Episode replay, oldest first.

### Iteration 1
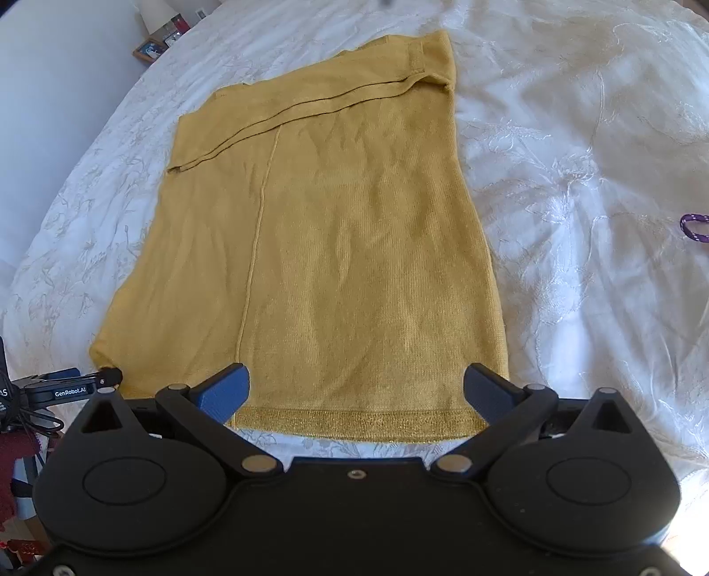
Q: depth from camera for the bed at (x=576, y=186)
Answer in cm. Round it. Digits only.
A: 20

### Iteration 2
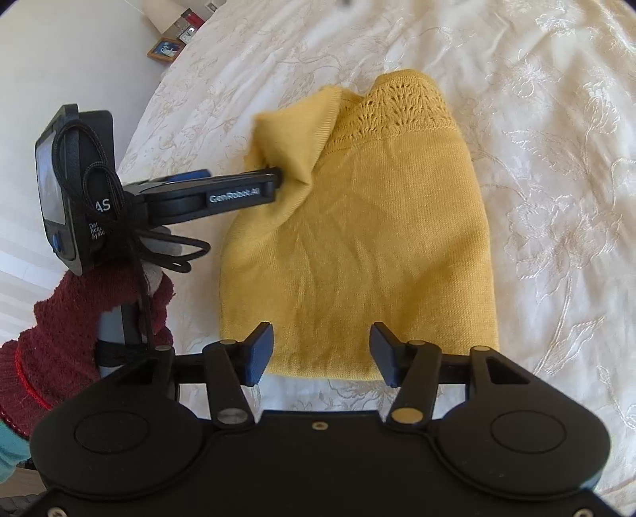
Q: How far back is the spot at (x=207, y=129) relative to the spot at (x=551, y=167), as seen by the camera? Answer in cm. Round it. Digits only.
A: 26
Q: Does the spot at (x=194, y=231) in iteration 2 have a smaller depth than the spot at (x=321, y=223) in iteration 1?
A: No.
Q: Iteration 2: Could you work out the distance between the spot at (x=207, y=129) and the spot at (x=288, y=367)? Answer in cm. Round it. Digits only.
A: 38
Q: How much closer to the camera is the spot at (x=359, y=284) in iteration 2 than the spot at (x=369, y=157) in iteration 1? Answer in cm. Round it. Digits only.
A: 9
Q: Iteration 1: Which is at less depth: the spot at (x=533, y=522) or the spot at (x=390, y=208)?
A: spot at (x=533, y=522)
